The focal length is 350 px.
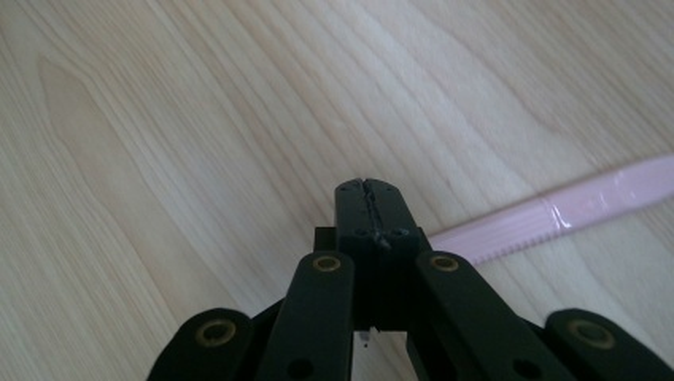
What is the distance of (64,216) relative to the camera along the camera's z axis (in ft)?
0.450

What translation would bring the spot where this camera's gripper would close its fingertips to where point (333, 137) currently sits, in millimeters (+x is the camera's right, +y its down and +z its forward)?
(-10, -24, 4)

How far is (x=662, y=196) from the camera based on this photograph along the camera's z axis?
0.317ft

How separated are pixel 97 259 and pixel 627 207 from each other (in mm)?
181

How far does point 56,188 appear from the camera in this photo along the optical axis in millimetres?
138

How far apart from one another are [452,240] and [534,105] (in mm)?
48

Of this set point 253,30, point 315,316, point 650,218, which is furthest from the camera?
point 253,30

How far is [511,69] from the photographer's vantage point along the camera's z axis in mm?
105

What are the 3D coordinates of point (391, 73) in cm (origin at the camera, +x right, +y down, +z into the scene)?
(1.8, -3.8, 11.3)

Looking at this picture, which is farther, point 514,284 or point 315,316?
point 514,284

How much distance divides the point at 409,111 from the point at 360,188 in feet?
0.106

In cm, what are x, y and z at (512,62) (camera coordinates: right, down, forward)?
(5.4, -3.9, 10.5)

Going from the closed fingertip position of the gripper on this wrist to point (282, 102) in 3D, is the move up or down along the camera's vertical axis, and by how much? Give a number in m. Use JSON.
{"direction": "up", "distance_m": 0.037}

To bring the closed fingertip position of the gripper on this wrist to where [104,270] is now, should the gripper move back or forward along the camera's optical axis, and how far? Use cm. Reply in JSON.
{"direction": "forward", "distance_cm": 2.1}

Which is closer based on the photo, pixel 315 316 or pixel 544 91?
pixel 315 316

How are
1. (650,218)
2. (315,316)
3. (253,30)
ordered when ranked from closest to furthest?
1. (315,316)
2. (650,218)
3. (253,30)

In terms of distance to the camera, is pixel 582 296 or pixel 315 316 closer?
pixel 315 316

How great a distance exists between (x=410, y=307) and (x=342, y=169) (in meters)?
0.053

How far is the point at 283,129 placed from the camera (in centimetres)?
11.9

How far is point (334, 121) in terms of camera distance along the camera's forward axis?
116 millimetres

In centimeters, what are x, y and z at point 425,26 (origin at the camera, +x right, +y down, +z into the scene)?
(2.9, -5.3, 11.1)

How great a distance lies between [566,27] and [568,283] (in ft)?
0.250

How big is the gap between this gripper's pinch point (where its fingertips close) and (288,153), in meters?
0.032

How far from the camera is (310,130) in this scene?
11.8 centimetres

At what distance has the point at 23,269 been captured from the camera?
14.1 cm

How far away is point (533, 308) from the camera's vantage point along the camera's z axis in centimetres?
10.2

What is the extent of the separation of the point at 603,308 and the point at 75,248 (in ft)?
0.605
